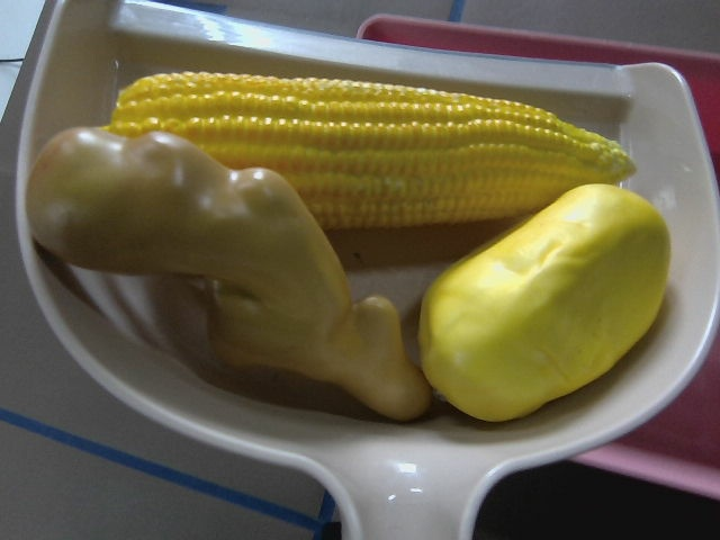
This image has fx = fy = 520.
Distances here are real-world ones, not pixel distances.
d(point (657, 128), point (162, 491)): 42cm
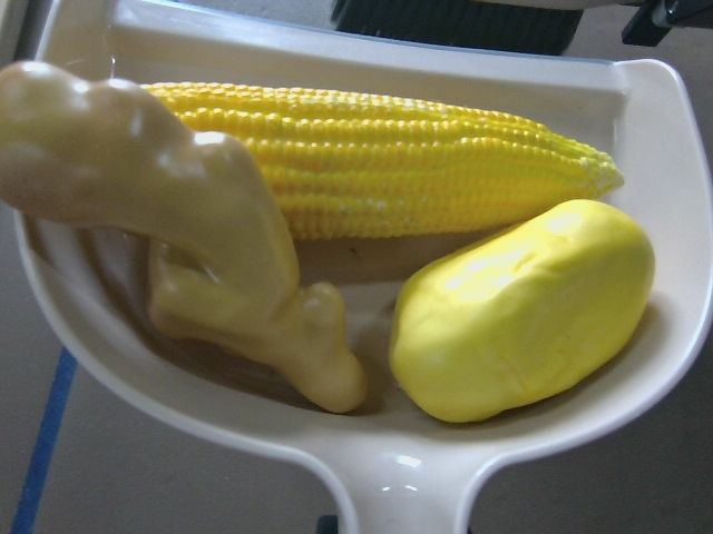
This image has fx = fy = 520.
d(point (668, 421), point (47, 505)): 33cm
